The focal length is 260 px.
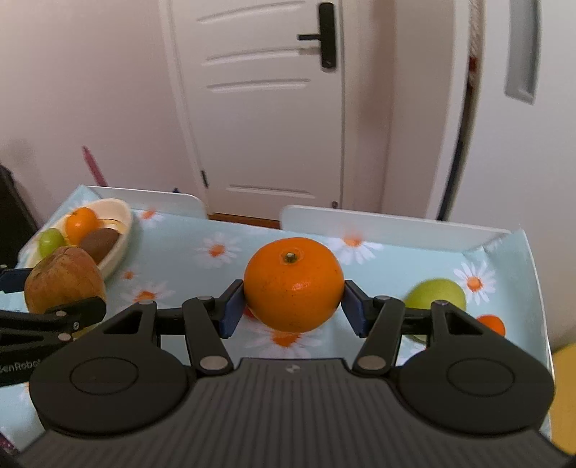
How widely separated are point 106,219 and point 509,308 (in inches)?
21.44

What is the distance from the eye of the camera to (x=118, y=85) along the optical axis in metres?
0.831

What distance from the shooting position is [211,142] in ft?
4.336

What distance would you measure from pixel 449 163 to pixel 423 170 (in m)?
0.090

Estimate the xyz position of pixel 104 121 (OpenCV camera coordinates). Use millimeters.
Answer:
(-734, -394, 819)

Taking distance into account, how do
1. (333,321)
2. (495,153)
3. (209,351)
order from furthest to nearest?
(495,153), (333,321), (209,351)

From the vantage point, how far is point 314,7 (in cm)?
78.8

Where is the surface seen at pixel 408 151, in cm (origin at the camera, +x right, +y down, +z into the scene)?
(25.8, -15.4, 53.9)

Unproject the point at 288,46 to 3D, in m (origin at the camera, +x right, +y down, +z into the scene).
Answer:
(-0.011, -0.710, 0.927)

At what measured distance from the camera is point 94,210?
357 mm

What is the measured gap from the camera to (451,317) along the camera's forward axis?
78mm

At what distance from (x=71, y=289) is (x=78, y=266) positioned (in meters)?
0.019

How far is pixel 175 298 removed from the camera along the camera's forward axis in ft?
0.833

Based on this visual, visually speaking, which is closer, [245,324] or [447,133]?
[245,324]

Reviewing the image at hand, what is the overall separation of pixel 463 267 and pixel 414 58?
1.375 feet

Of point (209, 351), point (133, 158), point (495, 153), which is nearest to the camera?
point (209, 351)

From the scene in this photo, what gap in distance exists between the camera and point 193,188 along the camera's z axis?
150.7 centimetres

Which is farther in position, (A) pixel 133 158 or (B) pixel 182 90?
(B) pixel 182 90

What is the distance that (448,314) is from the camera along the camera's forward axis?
0.258 feet

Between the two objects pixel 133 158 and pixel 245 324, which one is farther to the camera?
pixel 133 158

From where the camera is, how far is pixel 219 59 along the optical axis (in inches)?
40.37

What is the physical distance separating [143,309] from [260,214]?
1.482m

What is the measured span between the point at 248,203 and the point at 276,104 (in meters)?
0.616
